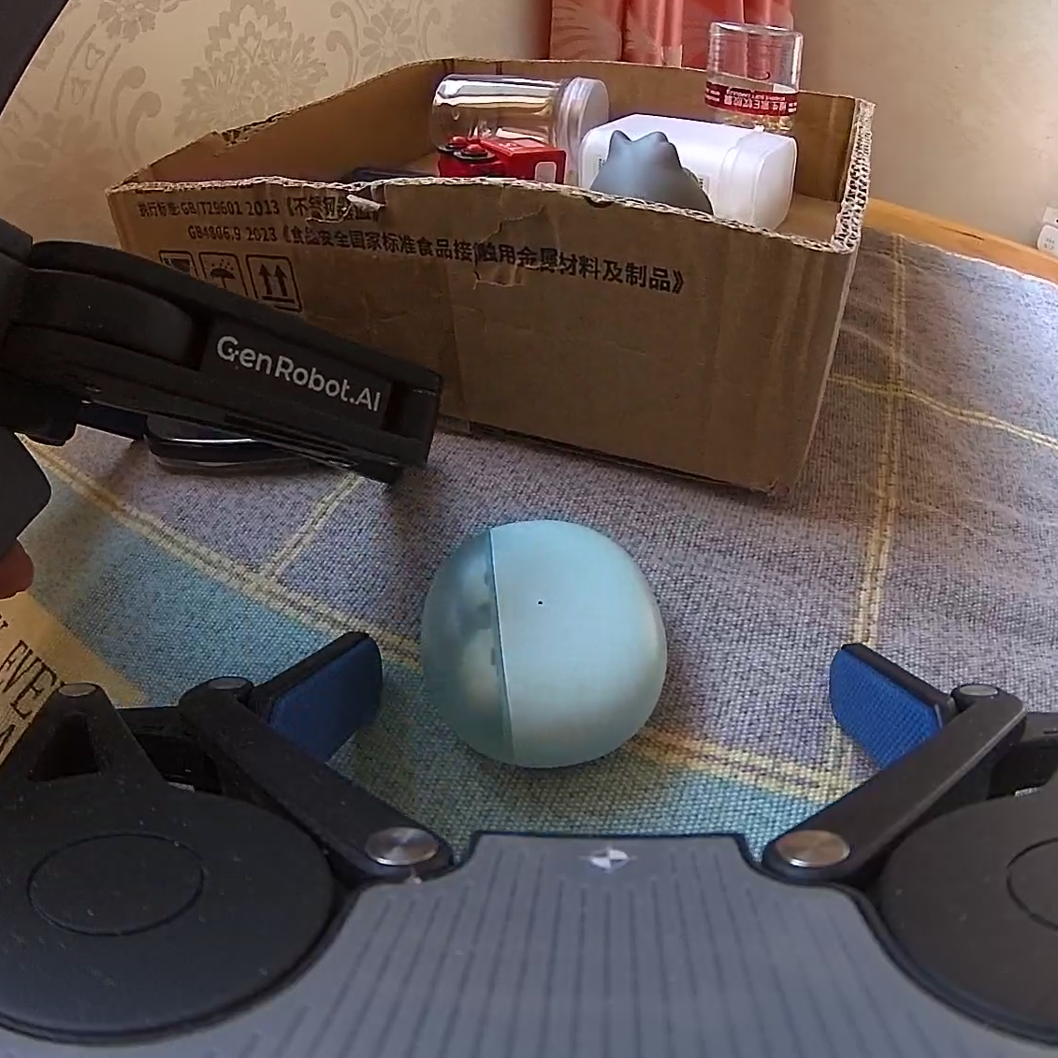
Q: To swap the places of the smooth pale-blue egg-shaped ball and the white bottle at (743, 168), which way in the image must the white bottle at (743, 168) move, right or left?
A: Left
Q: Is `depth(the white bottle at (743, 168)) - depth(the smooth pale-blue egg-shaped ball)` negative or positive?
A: Positive
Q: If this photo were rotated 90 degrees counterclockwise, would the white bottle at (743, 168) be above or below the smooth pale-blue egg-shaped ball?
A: Above
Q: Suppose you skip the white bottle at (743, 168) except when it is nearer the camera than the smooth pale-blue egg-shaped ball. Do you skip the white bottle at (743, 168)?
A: Yes
